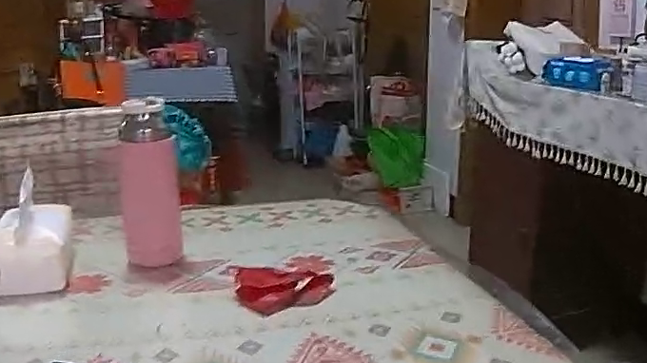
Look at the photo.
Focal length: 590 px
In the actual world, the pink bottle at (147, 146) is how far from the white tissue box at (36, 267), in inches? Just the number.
6.9
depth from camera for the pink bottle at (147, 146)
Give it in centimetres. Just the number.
59.6
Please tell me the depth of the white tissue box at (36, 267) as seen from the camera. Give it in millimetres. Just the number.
541
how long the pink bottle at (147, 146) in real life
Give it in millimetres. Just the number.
186
